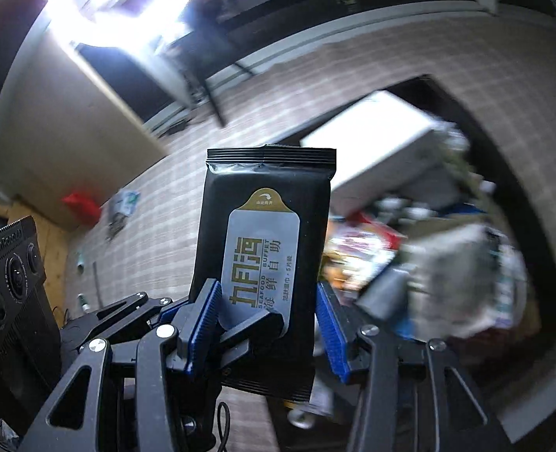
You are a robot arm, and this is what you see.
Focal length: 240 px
Operator: Taking depth into account, what's the distance between the spot at pixel (x=93, y=391) and the spot at pixel (x=420, y=217) in centimetres?
Robot: 20.5
Operator: Determine the additional camera distance of the spot at pixel (x=329, y=373) over the spot at pixel (x=299, y=233). Answer in centimetres.
Robot: 5.1
Operator: Compare the spot at pixel (x=383, y=204) with the spot at pixel (x=93, y=391): which one is closer to the camera?
Robot: spot at pixel (x=93, y=391)
Operator: The spot at pixel (x=347, y=182) farther than the spot at pixel (x=326, y=305) by in centimetres?
Robot: 9.1
Operator: Give me the range from the camera to the spot at pixel (x=420, y=217). Answer in centimetres.
Robot: 16.1
